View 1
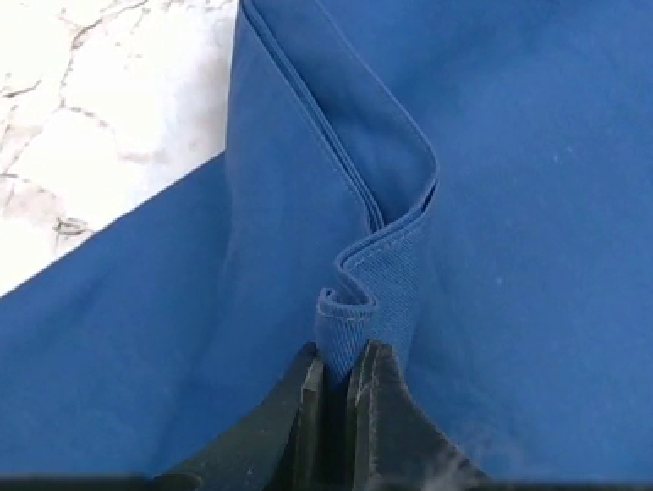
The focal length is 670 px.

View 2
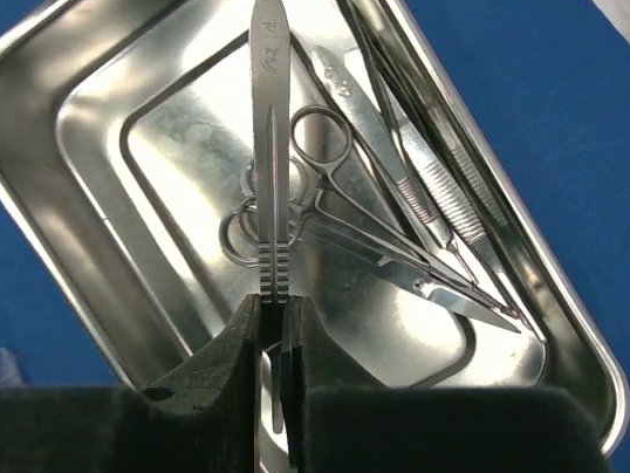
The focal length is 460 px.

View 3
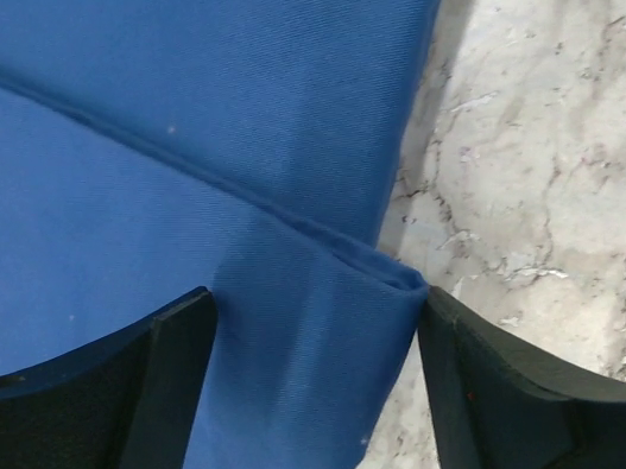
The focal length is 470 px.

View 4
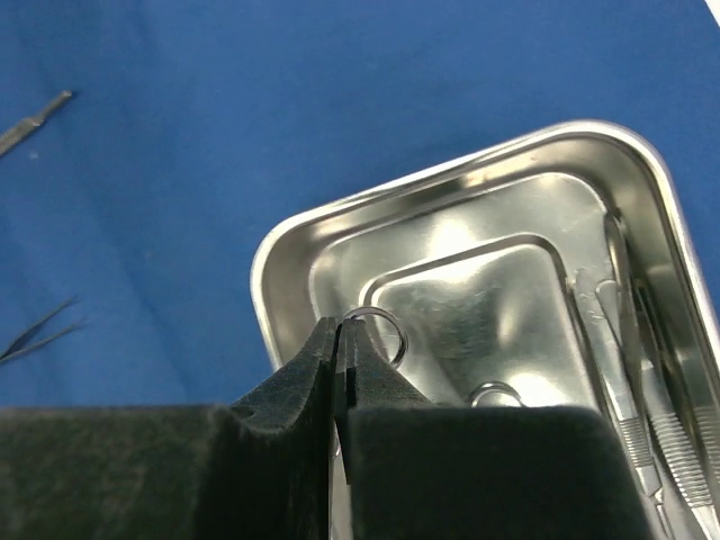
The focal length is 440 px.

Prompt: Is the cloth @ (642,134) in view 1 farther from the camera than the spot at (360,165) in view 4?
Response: yes

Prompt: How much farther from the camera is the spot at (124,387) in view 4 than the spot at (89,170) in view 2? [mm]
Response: 40 mm

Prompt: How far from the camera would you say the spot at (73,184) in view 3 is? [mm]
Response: approx. 165 mm

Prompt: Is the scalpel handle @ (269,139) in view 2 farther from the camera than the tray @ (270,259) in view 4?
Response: no

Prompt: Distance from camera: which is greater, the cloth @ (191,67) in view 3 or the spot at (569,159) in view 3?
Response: the spot at (569,159) in view 3

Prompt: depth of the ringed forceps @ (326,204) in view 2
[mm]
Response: approx. 200 mm

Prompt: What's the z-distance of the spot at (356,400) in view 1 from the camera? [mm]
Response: approx. 107 mm

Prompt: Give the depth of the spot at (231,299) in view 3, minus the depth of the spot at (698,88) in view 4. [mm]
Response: -35 mm

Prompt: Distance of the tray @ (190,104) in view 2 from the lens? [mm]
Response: approx. 202 mm

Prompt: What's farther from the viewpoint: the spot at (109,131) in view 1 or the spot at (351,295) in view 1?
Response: the spot at (109,131) in view 1

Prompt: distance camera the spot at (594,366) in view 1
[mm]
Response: approx. 259 mm

